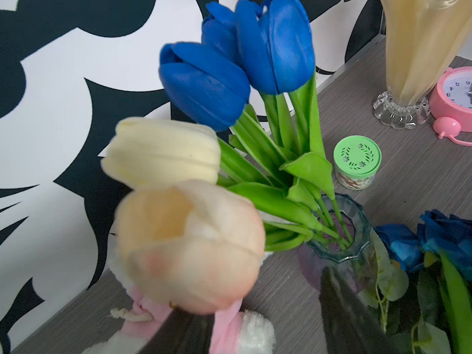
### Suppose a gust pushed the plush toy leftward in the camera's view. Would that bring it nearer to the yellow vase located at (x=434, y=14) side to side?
no

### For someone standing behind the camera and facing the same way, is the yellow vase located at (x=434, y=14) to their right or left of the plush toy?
right

